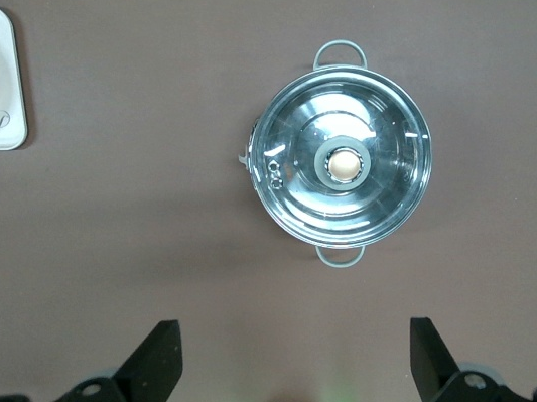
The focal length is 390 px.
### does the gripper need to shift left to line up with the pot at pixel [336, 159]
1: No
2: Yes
1

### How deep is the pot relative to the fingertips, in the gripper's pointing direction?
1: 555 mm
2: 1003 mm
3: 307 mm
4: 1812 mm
3

